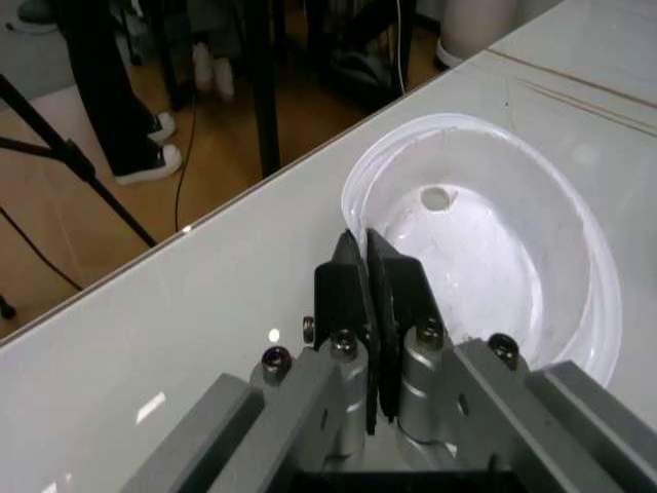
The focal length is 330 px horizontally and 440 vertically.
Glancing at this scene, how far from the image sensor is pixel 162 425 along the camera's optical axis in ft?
0.351

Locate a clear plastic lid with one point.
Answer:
(493, 248)

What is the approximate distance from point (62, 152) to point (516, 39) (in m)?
0.803

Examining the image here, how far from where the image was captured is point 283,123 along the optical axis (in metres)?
1.655

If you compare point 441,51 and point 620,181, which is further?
point 441,51

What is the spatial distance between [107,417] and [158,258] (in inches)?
2.18

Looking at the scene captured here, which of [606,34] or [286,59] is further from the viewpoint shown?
[286,59]

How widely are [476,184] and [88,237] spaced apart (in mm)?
1436

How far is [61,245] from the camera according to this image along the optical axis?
3.979 ft

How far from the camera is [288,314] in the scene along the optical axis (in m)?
0.130

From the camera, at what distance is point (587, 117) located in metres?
0.213

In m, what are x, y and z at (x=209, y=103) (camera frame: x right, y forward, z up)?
(-0.616, 1.774, 0.589)

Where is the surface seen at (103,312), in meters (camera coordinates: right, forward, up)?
(-0.087, 0.130, -0.018)

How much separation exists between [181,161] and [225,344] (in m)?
1.505

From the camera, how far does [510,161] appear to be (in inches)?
6.38

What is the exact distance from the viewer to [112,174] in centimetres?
139.6

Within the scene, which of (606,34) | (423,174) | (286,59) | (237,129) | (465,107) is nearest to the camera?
(423,174)

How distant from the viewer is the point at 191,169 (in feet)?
4.781
